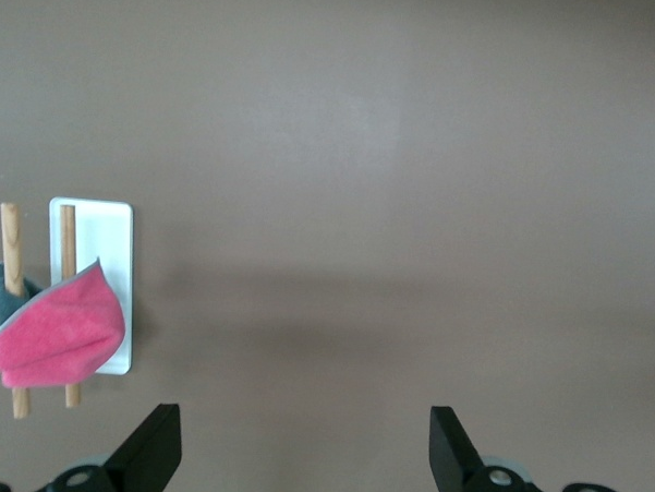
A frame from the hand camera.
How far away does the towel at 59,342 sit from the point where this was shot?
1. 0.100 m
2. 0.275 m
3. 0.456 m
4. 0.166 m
3.
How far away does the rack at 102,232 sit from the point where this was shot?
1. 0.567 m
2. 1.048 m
1.
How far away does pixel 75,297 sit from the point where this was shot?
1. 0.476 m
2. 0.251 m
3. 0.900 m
1.
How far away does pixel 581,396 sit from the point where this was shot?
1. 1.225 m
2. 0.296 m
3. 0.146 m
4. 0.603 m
4.
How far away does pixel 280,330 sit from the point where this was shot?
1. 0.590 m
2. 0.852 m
1.
